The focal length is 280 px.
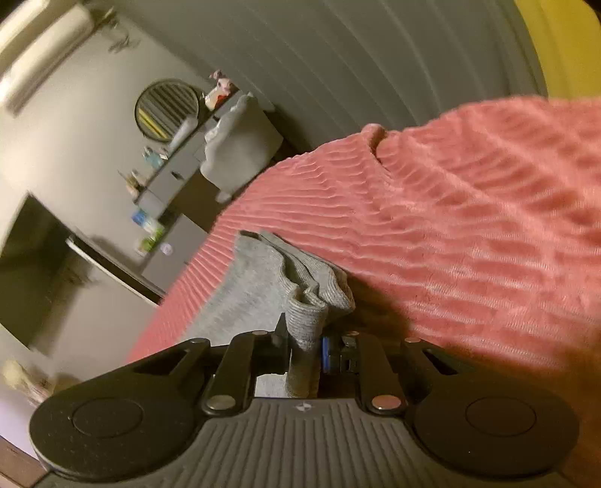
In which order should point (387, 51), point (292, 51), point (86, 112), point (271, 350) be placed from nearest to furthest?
1. point (271, 350)
2. point (387, 51)
3. point (292, 51)
4. point (86, 112)

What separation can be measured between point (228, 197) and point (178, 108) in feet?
2.65

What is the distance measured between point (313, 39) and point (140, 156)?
137.8cm

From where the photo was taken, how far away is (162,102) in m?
1.56

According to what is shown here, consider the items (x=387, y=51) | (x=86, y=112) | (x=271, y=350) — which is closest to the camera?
(x=271, y=350)

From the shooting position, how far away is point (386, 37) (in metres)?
0.68

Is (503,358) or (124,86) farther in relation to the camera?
(124,86)

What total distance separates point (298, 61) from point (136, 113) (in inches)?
49.27

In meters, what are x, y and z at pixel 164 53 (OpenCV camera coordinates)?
(-1.048, -1.512, 1.459)

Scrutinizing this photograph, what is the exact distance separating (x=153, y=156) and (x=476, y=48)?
1791 mm

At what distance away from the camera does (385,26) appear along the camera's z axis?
641mm

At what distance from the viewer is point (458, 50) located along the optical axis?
0.57 metres

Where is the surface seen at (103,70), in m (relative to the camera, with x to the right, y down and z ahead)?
(-1.490, -1.381, 1.290)

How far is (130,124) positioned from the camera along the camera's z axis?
1504mm

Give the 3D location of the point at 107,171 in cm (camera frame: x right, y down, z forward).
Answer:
(-136.8, -60.7, 150.7)

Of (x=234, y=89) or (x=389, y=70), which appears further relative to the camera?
(x=234, y=89)

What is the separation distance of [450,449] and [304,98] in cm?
146.2

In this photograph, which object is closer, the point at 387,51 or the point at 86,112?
the point at 387,51

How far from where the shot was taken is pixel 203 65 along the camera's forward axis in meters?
1.45

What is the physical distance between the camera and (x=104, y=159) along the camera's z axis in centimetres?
148.0

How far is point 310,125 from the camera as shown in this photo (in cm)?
142.9

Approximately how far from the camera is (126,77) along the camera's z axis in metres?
1.39

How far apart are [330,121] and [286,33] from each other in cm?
51.4
